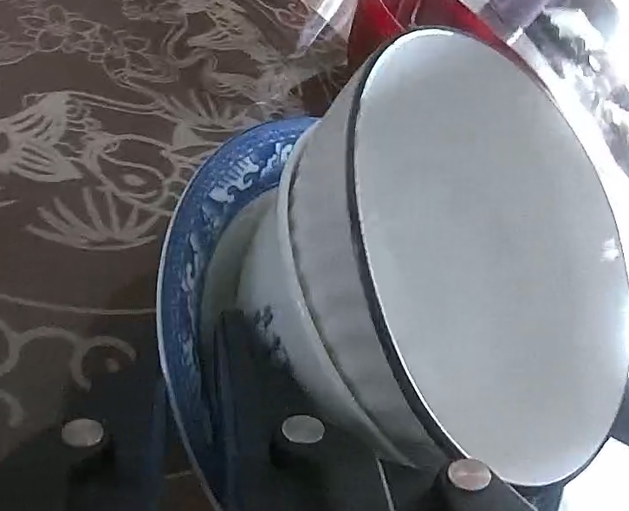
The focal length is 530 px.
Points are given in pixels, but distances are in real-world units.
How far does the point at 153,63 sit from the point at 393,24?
0.388ft

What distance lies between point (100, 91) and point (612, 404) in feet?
0.681

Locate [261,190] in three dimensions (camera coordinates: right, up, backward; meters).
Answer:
(-0.014, 0.018, -0.145)

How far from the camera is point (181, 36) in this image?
23.2 centimetres

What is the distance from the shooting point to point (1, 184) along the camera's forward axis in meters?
0.142

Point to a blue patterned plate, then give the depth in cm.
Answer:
(186,237), 11.9 cm

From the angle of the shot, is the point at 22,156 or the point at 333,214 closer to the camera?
the point at 333,214

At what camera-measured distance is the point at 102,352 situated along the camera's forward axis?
139 millimetres

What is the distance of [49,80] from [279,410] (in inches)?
6.02

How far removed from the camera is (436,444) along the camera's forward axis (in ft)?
0.304

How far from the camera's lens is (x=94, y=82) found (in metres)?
0.186

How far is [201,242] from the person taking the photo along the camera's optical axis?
12.3cm

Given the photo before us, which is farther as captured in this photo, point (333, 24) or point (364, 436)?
point (333, 24)

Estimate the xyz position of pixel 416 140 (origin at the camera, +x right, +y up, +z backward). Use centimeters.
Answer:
(2.5, 2.6, -12.4)

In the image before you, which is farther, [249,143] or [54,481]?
[249,143]

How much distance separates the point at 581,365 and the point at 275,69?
0.664 ft

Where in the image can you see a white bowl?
[470, 254]

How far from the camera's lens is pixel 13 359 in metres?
0.122

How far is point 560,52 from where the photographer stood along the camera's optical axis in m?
0.884
